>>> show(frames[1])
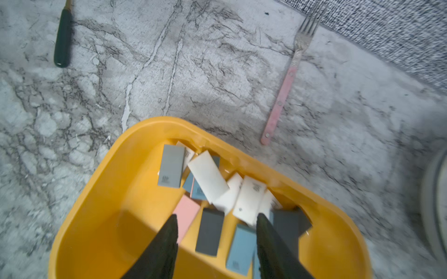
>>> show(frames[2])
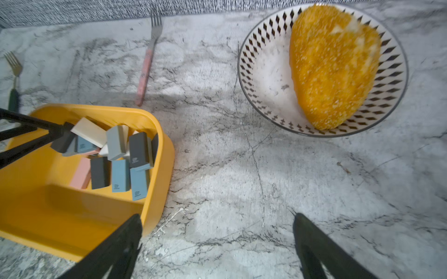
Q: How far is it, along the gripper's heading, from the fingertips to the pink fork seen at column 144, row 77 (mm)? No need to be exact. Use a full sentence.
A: Measured along the approach axis, the fingertips are short of the pink fork seen at column 144, row 77 by 252 mm.
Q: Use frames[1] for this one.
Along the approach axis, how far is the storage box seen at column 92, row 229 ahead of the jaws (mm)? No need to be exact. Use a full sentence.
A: Depth-wise, along the approach, the storage box seen at column 92, row 229 lies in front of the fingers by 33 mm.
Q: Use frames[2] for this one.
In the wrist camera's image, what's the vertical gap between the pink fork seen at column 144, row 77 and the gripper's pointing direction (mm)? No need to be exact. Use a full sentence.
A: In end-effector coordinates, the vertical delta from the gripper's pointing axis to the pink fork seen at column 144, row 77 is 47 mm up.
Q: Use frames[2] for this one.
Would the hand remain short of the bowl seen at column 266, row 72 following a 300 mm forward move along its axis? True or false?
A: False
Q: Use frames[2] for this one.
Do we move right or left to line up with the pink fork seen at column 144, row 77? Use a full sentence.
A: To bring the tool in line with the pink fork seen at column 144, row 77, nudge it left.
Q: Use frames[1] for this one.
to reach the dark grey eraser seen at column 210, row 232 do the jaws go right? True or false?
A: False
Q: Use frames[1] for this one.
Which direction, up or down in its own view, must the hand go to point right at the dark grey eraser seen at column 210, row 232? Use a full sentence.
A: To aim directly at the dark grey eraser seen at column 210, row 232, the end effector must shift, in its own camera frame, down.
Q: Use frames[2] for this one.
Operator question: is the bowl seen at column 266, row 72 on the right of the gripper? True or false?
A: True
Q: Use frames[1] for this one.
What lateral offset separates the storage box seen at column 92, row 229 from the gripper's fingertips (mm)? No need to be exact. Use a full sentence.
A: For the fingers to line up with the storage box seen at column 92, row 229, the hand should shift 121 mm to the left.
